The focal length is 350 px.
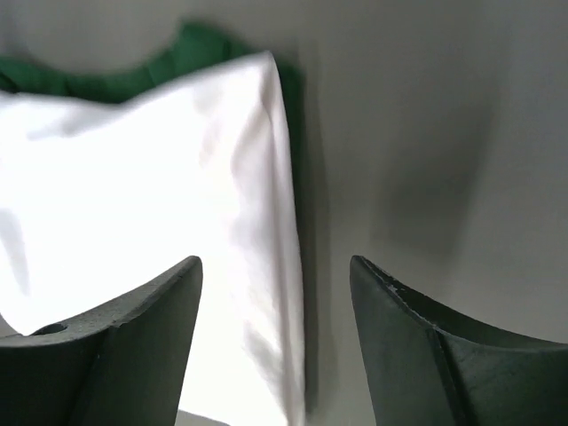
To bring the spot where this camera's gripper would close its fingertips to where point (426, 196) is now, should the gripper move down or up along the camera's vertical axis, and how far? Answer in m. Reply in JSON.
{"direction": "up", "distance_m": 0.028}

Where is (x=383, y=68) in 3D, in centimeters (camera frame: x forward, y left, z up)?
(14.0, -4.0, 6.0)

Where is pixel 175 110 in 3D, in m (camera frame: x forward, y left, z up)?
(0.164, 0.052, 0.050)

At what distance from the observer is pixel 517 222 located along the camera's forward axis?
13.5cm

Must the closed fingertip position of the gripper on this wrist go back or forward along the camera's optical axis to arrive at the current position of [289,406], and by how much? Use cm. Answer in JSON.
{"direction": "forward", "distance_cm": 4.7}

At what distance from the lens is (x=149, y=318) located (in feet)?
0.291

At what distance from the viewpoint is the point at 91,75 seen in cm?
21.5

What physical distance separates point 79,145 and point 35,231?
99 mm

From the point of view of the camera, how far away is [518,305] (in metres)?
0.144

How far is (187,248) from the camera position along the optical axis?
0.636 feet

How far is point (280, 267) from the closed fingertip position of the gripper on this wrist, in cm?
2.4

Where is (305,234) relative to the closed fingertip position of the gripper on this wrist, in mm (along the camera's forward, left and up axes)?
(31, -15, 10)

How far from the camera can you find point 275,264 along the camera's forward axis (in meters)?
0.169

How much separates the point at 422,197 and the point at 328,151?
4.6 cm

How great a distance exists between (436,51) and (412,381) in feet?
0.379

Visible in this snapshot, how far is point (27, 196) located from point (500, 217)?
0.941 feet

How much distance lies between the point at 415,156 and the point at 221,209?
9.2 cm

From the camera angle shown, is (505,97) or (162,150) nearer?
(505,97)

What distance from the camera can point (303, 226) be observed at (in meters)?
0.179

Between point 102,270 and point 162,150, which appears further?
point 102,270

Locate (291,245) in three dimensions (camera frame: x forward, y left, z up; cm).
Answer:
(17.1, -0.4, -1.4)

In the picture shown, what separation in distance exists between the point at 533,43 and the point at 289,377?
0.184m

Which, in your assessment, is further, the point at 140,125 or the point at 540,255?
the point at 140,125

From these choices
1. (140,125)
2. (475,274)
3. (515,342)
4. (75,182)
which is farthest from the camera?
(75,182)

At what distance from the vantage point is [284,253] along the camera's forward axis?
0.561 feet

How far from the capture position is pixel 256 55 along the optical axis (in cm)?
16.2

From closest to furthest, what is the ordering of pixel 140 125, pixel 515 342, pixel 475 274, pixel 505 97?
pixel 515 342, pixel 505 97, pixel 475 274, pixel 140 125
